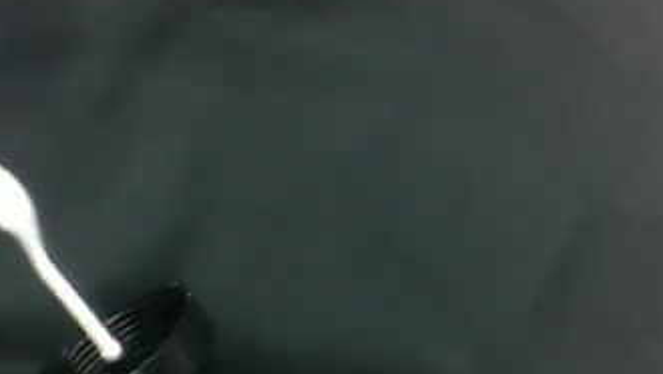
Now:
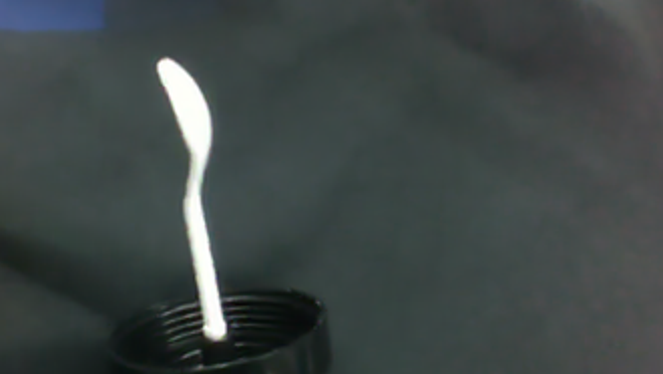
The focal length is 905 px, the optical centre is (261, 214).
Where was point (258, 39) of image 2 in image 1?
[70, 71]
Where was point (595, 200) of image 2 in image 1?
[409, 89]
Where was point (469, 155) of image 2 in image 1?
[288, 96]
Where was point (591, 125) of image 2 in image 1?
[382, 27]
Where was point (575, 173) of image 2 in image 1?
[384, 74]
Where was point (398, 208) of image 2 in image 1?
[246, 165]
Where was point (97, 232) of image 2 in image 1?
[2, 290]
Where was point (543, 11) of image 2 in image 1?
out of view
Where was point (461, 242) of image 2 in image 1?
[309, 172]
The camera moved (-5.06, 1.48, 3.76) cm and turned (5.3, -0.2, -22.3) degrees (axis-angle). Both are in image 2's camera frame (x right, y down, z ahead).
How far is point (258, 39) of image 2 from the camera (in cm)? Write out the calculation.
Match in image 1: (70, 71)
Lens distortion: small
With the camera's turn undone = (70, 71) rotated by (-5.3, 0.2, 22.3) degrees = (127, 94)
Disparity in x = 127 - 258 = -131 px
Pixels from centre = 127 - 261 = -134 px
Depth = (focal length * move right - pixels from centre * move ahead) / disparity = (905 * (-5.06) - (-134) * 3.76) / (-131) = (-4579.3 - (-503.84)) / (-131) = -4075.46 / (-131) = 31.1 cm
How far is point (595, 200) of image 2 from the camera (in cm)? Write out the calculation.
Match in image 1: (409, 89)
Lens distortion: small
With the camera's turn undone = (409, 89) rotated by (-5.3, 0.2, 22.3) degrees = (432, 237)
Disparity in x = 432 - 595 = -163 px
Pixels from centre = 432 - 261 = 171 px
Depth = (focal length * move right - pixels from centre * move ahead) / disparity = (905 * (-5.06) - 171 * 3.76) / (-163) = (-4579.3 - 642.96) / (-163) = -5222.26 / (-163) = 32.0 cm
